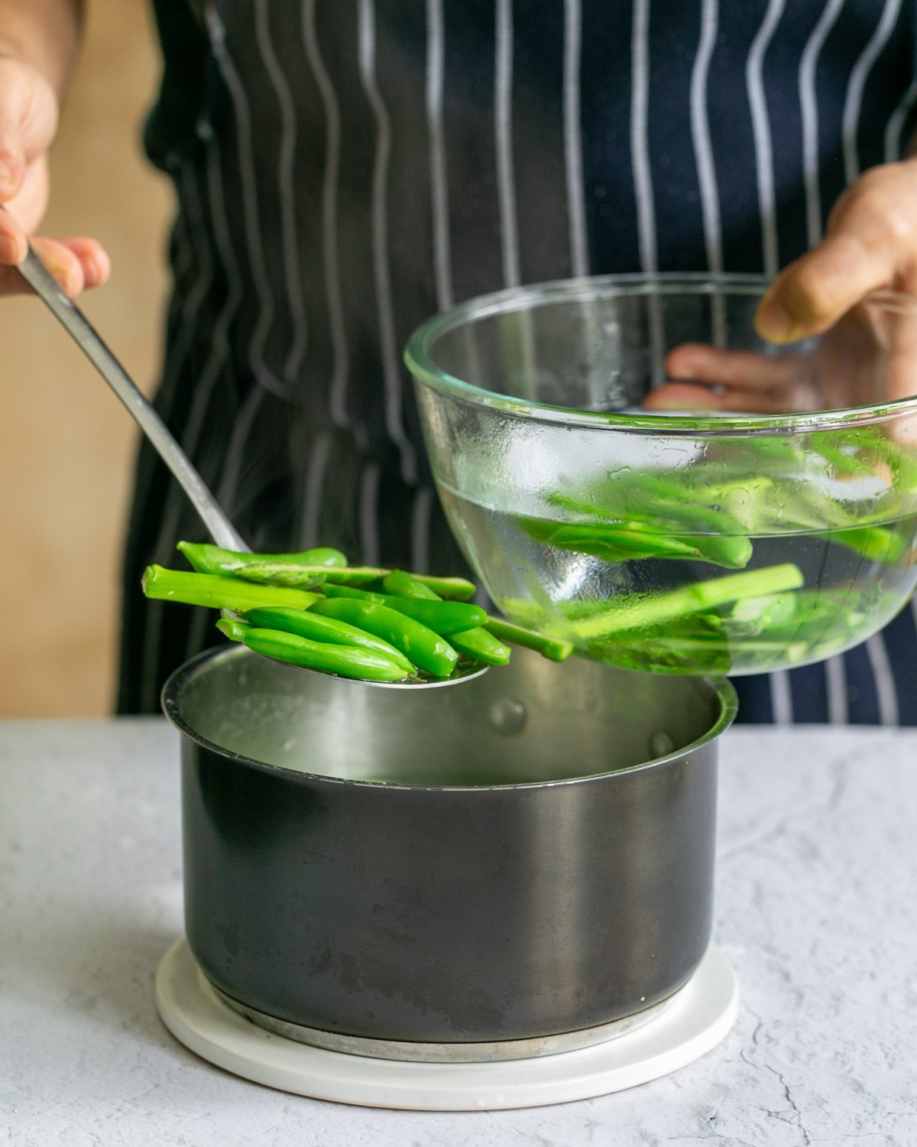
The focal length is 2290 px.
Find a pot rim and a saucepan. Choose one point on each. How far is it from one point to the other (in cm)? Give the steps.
Pot rim: pixel (298, 774), depth ~ 67.5 cm
Saucepan: pixel (447, 850), depth ~ 67.1 cm
Difference across the image ~ 4.9 cm
Depth difference = 67.5 - 67.1 = 0.4 cm
Distance = sqrt(difference across the image**2 + depth difference**2) = sqrt(4.9**2 + 0.4**2) = 4.9 cm
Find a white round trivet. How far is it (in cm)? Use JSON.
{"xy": [445, 1080], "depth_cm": 69.2}
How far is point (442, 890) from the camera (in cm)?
67.4
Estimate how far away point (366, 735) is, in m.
0.800
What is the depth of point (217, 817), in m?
0.702
